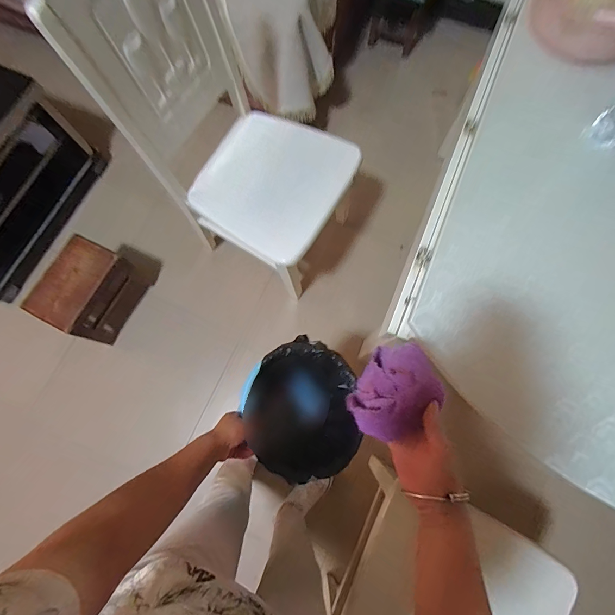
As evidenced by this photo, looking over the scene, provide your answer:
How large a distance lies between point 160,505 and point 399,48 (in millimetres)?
1961

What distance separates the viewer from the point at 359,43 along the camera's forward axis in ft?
5.168

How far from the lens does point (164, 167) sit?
36.81 inches

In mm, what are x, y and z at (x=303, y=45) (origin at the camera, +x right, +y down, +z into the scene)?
(-14, -893, 1163)

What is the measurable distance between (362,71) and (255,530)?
190.1 cm

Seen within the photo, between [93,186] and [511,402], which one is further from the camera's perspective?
[93,186]

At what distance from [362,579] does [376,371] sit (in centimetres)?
60.5

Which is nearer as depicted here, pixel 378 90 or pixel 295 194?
pixel 295 194

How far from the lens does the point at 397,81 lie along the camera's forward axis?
60.18 inches

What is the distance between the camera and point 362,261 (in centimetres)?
164.3

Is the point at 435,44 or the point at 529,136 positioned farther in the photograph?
the point at 435,44

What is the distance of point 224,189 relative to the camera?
102.0 centimetres

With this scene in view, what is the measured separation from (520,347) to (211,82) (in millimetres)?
981

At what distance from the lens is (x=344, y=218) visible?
1381 mm

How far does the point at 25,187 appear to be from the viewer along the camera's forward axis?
1.332 m

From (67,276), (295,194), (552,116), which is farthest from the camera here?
(67,276)

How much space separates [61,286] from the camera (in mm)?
1157

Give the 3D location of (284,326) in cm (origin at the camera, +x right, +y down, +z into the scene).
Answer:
(-8.9, 7.4, 134.5)

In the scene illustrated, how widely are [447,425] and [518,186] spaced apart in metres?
0.824

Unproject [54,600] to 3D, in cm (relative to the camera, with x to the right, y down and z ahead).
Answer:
(-18.2, 21.0, 24.5)

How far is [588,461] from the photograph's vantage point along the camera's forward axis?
51.0cm

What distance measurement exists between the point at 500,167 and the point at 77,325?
4.395ft

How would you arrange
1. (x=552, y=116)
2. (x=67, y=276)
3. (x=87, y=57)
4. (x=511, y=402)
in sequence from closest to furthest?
1. (x=511, y=402)
2. (x=87, y=57)
3. (x=552, y=116)
4. (x=67, y=276)
